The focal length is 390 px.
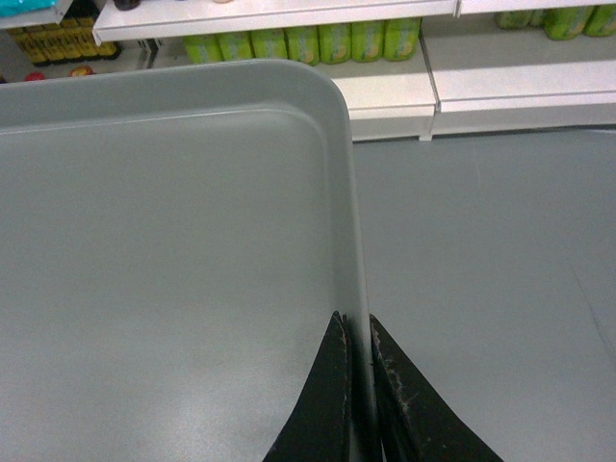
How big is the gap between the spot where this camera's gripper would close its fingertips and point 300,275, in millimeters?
23

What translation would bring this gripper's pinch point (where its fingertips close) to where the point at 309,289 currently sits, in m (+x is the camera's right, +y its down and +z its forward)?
(-0.011, -0.008, 0.012)

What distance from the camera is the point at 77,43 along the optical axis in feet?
4.238

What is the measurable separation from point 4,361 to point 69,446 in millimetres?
30

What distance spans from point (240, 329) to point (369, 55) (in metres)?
1.254

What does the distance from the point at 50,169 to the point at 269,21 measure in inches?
37.46

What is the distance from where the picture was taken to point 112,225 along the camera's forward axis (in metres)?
0.133

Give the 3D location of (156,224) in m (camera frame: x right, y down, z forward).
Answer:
(-0.054, -0.004, 0.131)

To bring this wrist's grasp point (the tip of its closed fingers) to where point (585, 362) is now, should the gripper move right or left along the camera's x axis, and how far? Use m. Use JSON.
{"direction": "right", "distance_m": 0.616}

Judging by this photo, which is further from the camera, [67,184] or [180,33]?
[180,33]

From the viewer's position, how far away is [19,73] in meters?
1.334

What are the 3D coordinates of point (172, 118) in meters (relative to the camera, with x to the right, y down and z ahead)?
(-0.057, -0.047, 0.153)

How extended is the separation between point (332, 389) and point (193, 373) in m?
0.050

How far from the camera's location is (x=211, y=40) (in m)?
1.138

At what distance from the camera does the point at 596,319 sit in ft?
3.053

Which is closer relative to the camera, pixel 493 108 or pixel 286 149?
pixel 286 149

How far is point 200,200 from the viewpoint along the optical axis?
135 millimetres

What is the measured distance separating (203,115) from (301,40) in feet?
3.710

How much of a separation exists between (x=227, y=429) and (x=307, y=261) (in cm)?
5.1

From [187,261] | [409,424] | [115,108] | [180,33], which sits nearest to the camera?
[409,424]

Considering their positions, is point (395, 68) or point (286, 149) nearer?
point (286, 149)

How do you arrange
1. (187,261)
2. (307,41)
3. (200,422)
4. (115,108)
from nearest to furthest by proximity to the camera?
(200,422) → (187,261) → (115,108) → (307,41)

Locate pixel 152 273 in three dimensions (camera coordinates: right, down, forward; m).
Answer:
(-0.051, 0.012, 0.121)

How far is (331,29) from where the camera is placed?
1.130m

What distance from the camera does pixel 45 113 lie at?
0.152m

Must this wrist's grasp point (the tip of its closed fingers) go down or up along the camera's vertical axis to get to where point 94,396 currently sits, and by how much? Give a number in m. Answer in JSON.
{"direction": "down", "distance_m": 0.020}

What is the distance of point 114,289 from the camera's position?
119 millimetres
